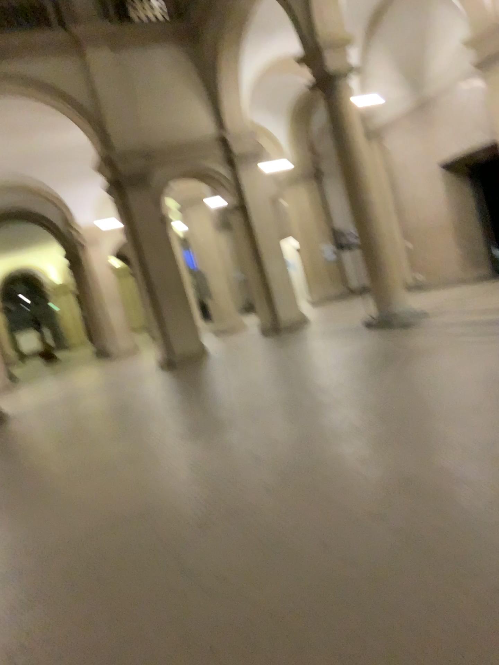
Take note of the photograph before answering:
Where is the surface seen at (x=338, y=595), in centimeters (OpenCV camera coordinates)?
(35, 107, 219)

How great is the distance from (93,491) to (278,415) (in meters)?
1.62

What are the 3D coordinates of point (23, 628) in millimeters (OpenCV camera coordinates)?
(-1042, 1407, 2570)

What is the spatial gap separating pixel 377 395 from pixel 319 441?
35.3 inches

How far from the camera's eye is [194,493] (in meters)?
3.61

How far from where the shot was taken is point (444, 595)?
2.01 metres

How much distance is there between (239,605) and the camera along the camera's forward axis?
229 cm

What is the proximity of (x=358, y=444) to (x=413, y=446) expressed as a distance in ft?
1.33

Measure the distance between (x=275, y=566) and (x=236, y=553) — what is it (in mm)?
277

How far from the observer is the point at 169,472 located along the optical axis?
410 cm

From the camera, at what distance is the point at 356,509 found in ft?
9.25

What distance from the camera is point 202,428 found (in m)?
4.97

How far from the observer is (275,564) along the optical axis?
2.52 metres

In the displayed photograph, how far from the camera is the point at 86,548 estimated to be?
325cm

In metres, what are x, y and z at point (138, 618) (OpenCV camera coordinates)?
(-0.48, 1.27, 2.40)

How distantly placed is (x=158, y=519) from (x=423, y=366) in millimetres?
2784

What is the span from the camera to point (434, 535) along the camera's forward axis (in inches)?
94.5
